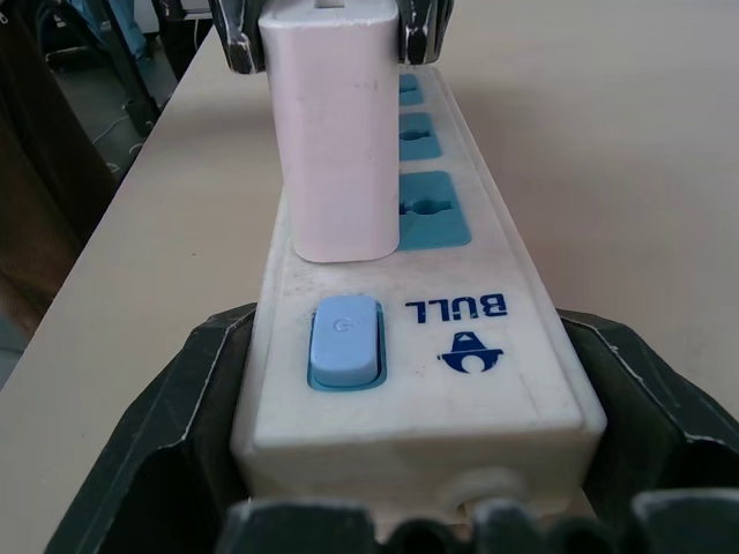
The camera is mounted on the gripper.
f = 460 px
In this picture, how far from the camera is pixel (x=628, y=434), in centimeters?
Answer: 6.5 centimeters
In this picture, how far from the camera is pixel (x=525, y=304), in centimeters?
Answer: 8.0 centimeters
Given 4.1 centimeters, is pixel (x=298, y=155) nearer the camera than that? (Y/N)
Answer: N
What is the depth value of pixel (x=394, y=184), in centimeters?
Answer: 8.6 centimeters
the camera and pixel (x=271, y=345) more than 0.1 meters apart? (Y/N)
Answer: N
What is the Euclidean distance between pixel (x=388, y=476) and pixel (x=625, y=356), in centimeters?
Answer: 4.1 centimeters
